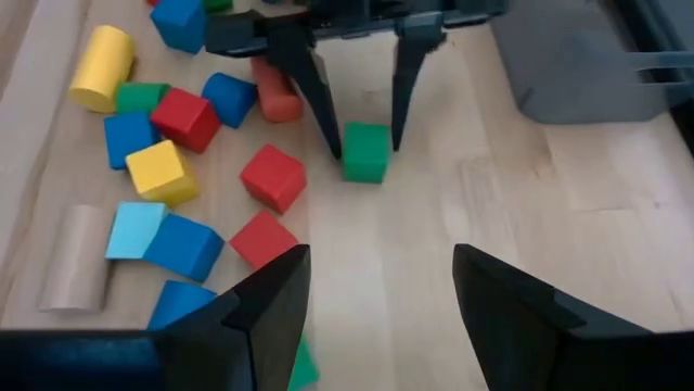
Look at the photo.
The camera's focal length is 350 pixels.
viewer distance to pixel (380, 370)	20.7 centimetres
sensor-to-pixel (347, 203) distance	24.8 centimetres
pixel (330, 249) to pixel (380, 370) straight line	8.0 centimetres
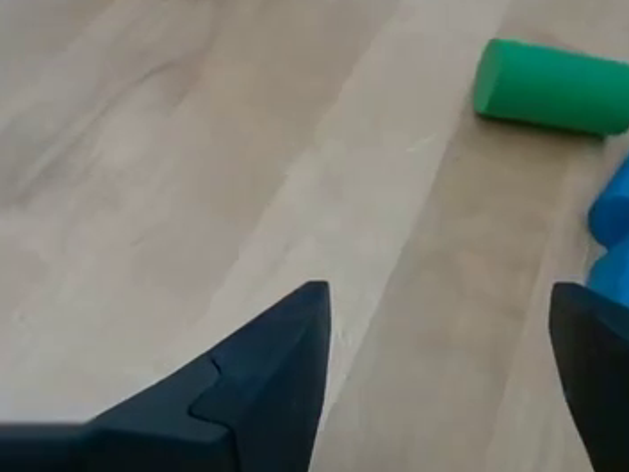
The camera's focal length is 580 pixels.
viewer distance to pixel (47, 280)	17.8 centimetres
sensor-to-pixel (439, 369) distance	17.7 centimetres
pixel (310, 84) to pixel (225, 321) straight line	9.9 centimetres
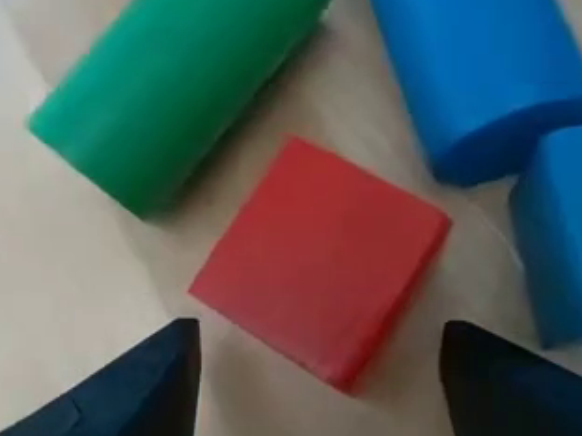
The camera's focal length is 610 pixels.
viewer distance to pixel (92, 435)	6.3 centimetres
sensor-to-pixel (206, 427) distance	11.2 centimetres
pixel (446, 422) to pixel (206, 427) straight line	4.4 centimetres
